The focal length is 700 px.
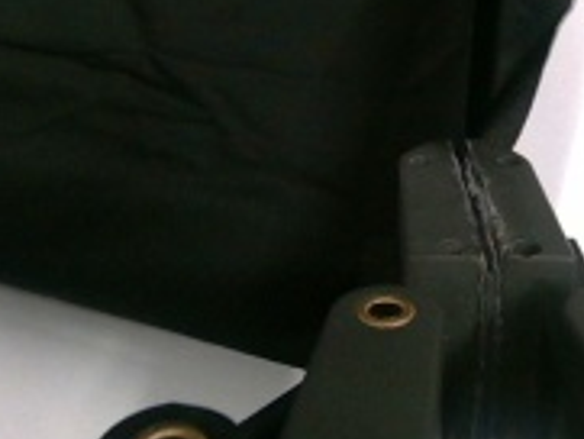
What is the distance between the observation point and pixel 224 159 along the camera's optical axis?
0.171 m

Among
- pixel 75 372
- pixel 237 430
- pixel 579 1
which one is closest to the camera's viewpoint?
pixel 237 430

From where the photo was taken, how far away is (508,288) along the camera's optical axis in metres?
0.080

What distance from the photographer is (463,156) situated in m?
0.120

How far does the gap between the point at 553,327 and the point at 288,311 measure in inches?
3.21

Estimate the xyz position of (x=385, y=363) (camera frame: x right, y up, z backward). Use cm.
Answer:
(0.9, -1.3, -6.7)

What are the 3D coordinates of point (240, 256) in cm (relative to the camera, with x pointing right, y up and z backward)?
(-1.1, -0.8, -15.6)

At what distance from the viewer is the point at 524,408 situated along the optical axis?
3.17 inches

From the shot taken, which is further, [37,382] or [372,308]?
[37,382]

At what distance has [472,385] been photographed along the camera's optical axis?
0.081 m

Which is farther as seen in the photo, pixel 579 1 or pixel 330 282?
pixel 579 1

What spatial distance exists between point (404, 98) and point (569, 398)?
0.380ft

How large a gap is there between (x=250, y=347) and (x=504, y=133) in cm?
8.0

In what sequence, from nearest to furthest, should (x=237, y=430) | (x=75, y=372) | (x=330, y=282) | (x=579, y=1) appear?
(x=237, y=430)
(x=75, y=372)
(x=330, y=282)
(x=579, y=1)

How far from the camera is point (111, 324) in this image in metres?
0.140

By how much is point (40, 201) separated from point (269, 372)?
6.0cm

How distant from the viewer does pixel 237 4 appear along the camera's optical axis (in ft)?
0.617

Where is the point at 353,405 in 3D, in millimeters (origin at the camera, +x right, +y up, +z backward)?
(6, -16, -62)

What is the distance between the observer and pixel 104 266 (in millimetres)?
148

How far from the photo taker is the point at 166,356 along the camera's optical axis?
0.455 ft

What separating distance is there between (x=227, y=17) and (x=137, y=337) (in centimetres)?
9.0

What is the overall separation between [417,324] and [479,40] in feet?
0.410

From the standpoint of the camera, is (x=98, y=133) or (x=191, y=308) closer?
(x=191, y=308)
